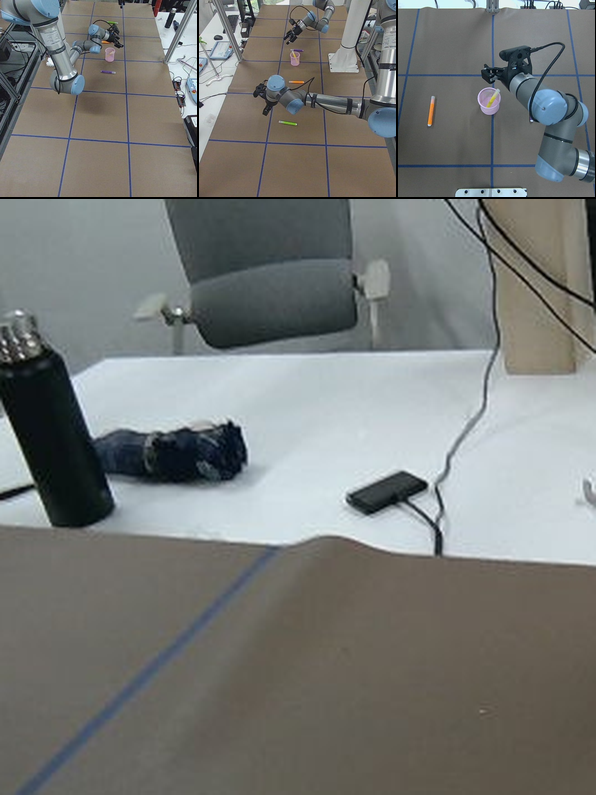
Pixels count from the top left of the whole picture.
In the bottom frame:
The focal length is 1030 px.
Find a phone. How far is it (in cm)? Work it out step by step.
Location: (389, 490)
Edge pixels: (351, 508), (421, 478)
Apparent span = √((421 - 351)² + (508 - 478)²) = 76 px
Actual span ≈ 7.8 cm
Distance = focal length · actual span / apparent span = 1030 · 7.8 / 76 = 105.7 cm
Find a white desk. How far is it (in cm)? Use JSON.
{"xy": [512, 418], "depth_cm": 116.8}
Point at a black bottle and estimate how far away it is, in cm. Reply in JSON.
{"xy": [45, 418], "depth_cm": 104.0}
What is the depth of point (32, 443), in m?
1.055
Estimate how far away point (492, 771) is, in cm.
52.1
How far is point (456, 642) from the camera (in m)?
0.623
